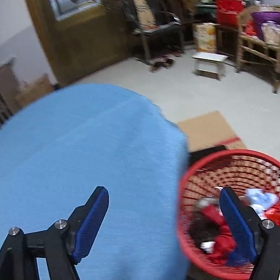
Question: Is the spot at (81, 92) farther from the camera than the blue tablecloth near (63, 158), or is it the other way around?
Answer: The spot at (81, 92)

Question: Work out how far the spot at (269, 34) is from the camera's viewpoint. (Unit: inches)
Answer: 37.4 in

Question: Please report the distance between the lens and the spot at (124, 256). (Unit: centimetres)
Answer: 18.3 cm

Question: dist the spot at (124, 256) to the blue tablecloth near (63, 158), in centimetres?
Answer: 23.7 cm

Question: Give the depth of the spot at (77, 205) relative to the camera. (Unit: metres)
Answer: 0.254 m

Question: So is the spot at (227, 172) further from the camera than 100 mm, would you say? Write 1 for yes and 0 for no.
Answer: 1

